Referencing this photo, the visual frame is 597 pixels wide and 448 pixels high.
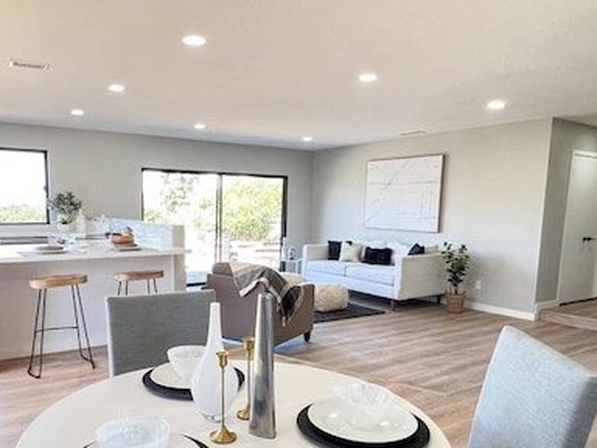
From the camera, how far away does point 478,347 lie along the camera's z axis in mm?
4878

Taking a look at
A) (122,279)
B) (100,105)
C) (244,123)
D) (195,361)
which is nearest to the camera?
(195,361)

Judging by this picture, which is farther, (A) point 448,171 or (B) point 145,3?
(A) point 448,171

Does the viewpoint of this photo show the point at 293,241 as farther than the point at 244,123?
Yes

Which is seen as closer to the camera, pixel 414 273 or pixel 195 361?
pixel 195 361

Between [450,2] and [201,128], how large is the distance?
4627 mm

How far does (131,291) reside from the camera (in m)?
4.59

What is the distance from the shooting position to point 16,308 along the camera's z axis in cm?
393

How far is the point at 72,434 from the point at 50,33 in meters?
2.79

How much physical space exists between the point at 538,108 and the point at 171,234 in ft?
13.3

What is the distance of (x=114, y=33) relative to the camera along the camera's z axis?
3118mm

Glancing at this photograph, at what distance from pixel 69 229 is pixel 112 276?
4.55 feet

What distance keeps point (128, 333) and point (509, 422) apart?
1323 millimetres

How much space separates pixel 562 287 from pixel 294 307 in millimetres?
4150

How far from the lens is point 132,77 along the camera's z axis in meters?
4.13

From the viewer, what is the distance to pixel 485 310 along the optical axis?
6.75m

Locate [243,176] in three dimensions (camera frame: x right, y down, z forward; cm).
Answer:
(-101, -81, 884)

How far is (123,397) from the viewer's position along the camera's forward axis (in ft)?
4.51

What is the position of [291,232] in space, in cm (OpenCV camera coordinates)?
(-17, 19, 939)

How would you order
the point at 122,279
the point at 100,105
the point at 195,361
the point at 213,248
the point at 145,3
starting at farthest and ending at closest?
the point at 213,248, the point at 100,105, the point at 122,279, the point at 145,3, the point at 195,361

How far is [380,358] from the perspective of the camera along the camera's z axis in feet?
14.3

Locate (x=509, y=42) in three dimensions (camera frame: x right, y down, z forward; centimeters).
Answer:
(131, -113, 347)

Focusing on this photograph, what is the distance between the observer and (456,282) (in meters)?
6.66
